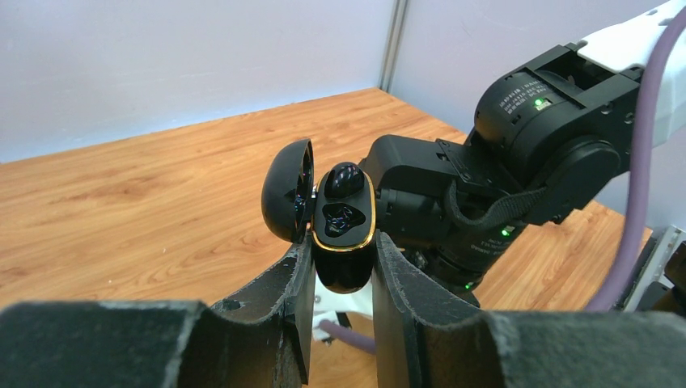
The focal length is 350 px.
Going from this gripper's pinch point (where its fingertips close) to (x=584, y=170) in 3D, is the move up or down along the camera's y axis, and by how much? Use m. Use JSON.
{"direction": "up", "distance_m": 0.031}

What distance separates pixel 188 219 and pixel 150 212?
0.054m

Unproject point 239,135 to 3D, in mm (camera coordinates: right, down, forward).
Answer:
(-210, -120, 671)

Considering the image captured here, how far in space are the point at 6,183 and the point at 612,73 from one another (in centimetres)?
68.2

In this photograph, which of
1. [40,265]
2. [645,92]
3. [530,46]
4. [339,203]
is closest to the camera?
[339,203]

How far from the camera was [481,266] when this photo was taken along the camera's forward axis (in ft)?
0.797

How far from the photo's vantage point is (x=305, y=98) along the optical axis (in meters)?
0.860

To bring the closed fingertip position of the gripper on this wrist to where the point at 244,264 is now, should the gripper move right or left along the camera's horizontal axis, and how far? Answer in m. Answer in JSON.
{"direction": "left", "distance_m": 0.127}

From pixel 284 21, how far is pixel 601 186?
69.0 centimetres

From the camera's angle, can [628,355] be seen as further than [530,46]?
No

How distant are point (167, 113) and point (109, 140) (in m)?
0.107

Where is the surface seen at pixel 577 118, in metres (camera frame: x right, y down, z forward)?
(0.114, -0.040, 0.173)

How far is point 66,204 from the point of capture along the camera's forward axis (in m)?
0.465

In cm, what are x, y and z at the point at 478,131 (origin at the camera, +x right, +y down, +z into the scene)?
(8.8, -4.5, 23.8)

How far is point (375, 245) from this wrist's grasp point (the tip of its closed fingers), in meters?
0.032

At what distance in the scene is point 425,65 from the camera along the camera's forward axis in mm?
903

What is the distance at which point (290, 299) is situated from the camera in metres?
0.080

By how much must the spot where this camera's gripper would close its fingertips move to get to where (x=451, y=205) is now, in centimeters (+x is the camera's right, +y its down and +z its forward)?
(6.0, -1.3, 5.1)

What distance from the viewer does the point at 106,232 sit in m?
0.438

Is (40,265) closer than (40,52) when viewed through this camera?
Yes

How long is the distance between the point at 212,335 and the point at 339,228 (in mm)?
88

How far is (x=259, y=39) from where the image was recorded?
2.288 ft

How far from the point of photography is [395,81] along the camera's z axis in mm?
992

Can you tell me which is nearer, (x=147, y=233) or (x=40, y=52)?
(x=147, y=233)

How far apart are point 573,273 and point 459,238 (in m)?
0.381

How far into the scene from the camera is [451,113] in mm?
890

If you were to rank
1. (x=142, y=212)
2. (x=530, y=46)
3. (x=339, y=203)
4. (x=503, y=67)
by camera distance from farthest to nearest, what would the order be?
(x=503, y=67) → (x=530, y=46) → (x=142, y=212) → (x=339, y=203)
